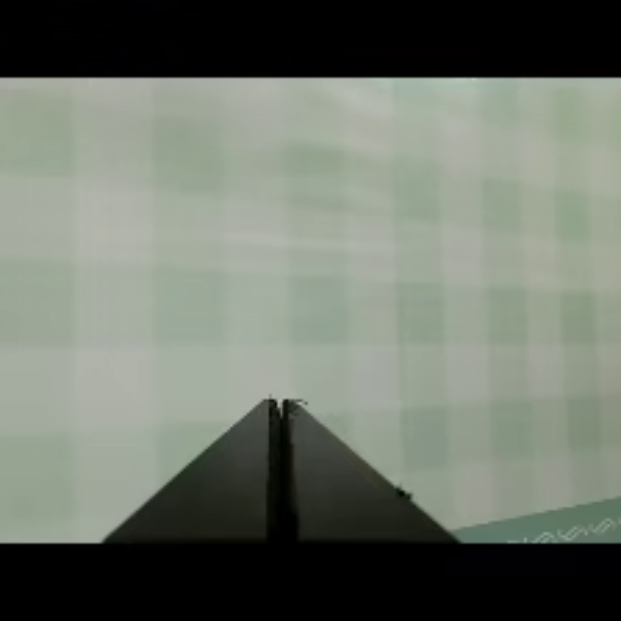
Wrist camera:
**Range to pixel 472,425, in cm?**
43.3 cm

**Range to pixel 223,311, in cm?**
34.8 cm

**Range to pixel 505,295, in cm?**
45.6 cm

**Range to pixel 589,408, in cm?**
49.3 cm

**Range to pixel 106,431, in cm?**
31.3 cm

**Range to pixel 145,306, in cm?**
32.7 cm

